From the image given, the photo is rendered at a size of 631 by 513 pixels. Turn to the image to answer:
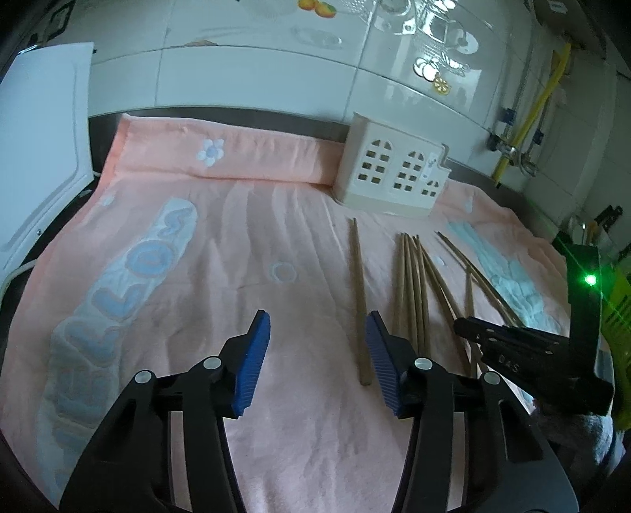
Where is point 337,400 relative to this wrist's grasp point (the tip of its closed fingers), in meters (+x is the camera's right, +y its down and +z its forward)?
(0.014, 0.066, 0.016)

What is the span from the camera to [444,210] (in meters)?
0.49

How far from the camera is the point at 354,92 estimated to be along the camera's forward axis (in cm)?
34.5

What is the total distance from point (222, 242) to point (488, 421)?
256mm

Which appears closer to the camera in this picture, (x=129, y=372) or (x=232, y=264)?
(x=129, y=372)

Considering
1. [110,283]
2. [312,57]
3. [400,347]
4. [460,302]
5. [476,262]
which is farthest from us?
[476,262]

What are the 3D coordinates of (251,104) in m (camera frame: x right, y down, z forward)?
(-0.108, -0.245, 0.330)

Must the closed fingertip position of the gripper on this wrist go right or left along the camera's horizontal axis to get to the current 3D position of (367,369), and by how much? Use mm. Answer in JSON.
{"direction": "right", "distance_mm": 38}

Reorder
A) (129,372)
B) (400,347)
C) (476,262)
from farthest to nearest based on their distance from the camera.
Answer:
(476,262) → (129,372) → (400,347)

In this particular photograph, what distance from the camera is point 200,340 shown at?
0.16m

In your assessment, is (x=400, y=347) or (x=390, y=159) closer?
(x=400, y=347)

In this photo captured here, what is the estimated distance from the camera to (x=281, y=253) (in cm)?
25.2

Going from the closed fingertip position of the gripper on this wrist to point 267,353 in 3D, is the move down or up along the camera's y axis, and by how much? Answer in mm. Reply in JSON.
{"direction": "down", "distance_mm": 36}

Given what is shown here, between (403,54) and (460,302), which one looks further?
(403,54)

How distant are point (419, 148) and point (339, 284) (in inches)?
9.77

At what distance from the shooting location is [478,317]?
0.24 meters

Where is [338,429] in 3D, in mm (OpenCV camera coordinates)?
(14, 115, 130)

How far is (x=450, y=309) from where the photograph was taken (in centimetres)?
24.2

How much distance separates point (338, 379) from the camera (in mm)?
160

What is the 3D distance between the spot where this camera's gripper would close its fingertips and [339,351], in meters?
0.07

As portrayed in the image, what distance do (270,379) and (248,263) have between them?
118 mm

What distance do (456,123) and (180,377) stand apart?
57.7cm

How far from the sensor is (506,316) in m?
0.25

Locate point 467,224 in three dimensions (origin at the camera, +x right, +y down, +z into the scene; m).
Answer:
(0.350, -0.071, 0.486)

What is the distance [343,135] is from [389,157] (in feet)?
0.30

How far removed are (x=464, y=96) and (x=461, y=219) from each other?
0.940 ft

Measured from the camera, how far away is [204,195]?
30.6 cm
